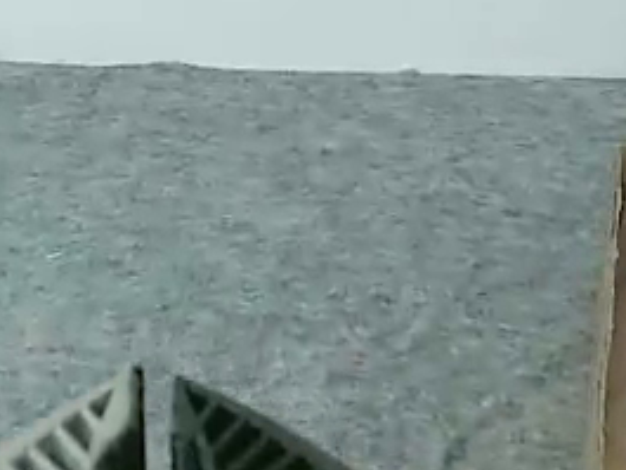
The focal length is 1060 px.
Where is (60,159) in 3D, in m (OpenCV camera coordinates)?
(-0.091, -0.027, 0.379)

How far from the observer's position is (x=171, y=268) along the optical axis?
0.33m

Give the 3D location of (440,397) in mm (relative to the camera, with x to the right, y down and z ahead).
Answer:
(34, 44, 289)

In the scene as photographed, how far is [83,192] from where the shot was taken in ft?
1.19

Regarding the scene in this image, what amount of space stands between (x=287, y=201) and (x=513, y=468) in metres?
0.13

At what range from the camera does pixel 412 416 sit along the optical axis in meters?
0.28

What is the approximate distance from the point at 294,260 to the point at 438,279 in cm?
4.5

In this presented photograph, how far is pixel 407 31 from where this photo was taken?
43.7 centimetres

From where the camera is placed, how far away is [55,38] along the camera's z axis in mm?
440

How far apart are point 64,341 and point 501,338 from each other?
0.412 ft

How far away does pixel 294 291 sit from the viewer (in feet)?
1.06

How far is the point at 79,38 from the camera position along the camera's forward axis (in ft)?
1.44

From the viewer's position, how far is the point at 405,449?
0.27 meters

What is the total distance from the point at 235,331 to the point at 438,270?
0.222ft

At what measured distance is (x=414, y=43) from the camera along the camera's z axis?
0.44 meters

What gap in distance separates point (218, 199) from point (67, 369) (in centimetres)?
8.8

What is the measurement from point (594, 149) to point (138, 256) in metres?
0.17

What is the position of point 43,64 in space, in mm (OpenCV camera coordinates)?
(-112, -71, 437)
